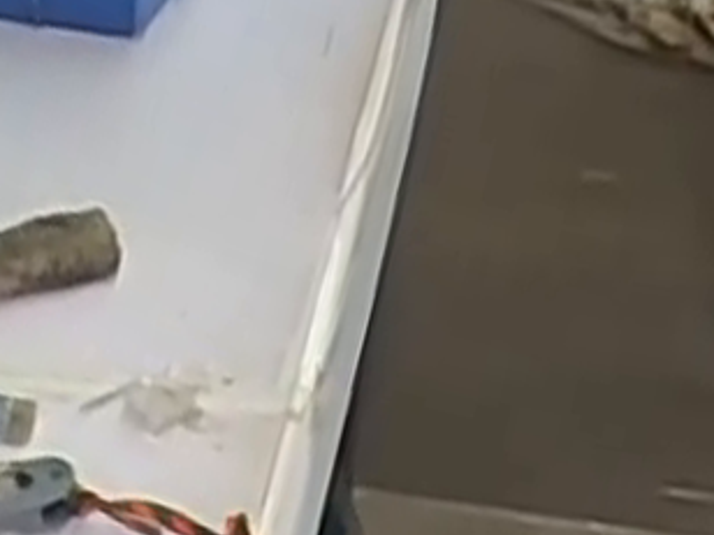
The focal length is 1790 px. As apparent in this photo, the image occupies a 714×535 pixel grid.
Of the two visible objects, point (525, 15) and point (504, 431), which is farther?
point (504, 431)

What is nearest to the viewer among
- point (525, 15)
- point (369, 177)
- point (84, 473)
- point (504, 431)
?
point (84, 473)

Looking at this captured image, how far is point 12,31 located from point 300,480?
230mm

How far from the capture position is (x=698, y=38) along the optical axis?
72.9cm

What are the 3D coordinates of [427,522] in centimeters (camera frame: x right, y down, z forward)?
(3.6, 13.1, 93.9)

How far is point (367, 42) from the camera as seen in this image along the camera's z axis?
22.40 inches

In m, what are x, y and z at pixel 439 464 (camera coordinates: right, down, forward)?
(0.041, 0.100, 0.923)

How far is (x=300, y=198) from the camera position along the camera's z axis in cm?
50.6

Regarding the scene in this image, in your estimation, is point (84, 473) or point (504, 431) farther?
point (504, 431)

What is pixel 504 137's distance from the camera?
78.4cm

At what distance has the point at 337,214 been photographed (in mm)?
505

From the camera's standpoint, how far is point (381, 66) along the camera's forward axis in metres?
0.569

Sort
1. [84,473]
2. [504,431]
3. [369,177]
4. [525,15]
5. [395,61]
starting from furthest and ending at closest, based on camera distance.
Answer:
1. [504,431]
2. [525,15]
3. [395,61]
4. [369,177]
5. [84,473]

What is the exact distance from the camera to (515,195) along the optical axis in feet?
2.642

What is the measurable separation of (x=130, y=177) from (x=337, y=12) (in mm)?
100

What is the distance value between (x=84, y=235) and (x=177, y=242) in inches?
1.06

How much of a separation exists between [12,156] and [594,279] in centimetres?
35.8

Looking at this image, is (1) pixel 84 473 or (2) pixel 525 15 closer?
(1) pixel 84 473

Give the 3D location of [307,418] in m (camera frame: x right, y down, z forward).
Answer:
(-0.012, 0.037, 0.442)

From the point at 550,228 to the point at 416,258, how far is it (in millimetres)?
66

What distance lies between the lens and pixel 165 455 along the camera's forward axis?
427mm

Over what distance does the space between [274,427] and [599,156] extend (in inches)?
14.69

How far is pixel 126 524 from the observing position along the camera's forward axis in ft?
1.322
